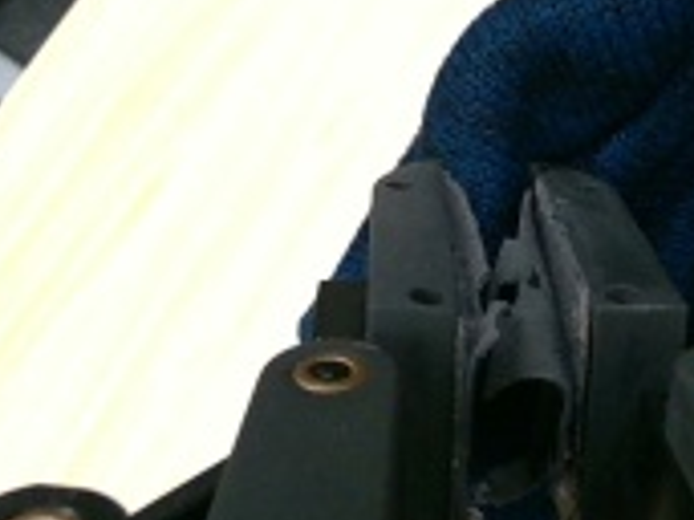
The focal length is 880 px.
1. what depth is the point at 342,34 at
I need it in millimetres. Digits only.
317
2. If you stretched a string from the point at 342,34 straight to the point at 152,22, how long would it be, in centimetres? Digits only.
10.0
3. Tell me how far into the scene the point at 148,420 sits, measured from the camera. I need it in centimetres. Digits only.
29.3
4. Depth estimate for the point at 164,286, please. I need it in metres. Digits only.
0.311
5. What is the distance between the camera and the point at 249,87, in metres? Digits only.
0.330
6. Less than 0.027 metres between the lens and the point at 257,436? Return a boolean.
false
